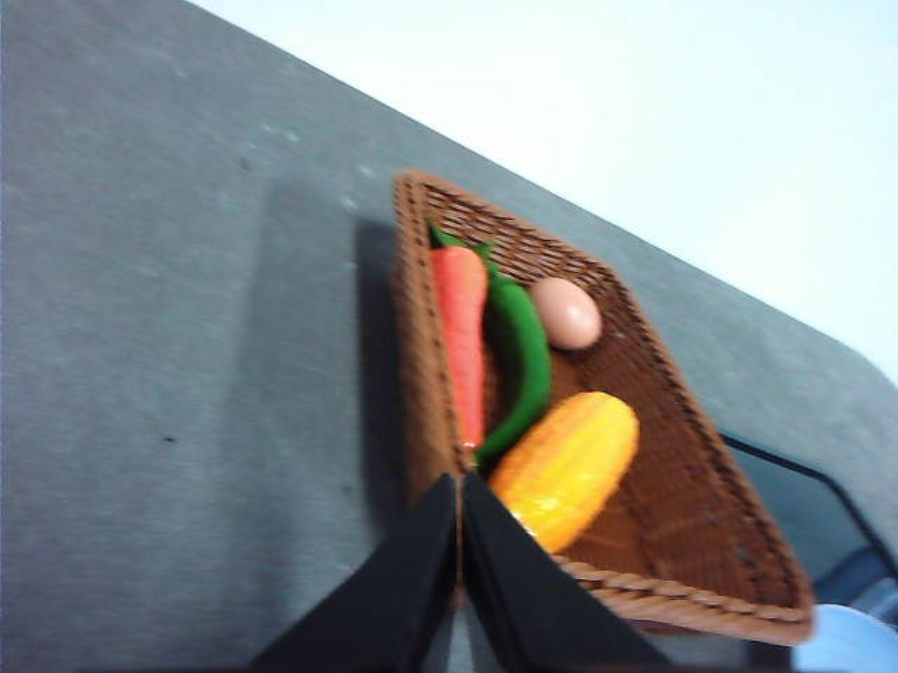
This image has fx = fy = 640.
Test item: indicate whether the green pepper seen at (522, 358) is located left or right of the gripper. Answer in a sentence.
Relative to the gripper, the green pepper seen at (522, 358) is on the right.
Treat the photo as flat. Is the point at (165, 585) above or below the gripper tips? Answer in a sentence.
In the photo, the point at (165, 585) is below the gripper tips.
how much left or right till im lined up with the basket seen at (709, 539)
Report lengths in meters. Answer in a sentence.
Laterally, the basket seen at (709, 539) lies away from the gripper tips by 0.126 meters right.
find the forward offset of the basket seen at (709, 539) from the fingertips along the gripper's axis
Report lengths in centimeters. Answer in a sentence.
Looking down the gripper's axis, the fingertips are behind the basket seen at (709, 539) by 16.3 centimeters.
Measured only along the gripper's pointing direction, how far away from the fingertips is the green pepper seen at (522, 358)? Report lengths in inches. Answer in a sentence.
Looking down the gripper's axis, the fingertips are behind the green pepper seen at (522, 358) by 9.2 inches.
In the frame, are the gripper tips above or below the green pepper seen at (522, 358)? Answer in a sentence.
In the frame, the gripper tips are below the green pepper seen at (522, 358).
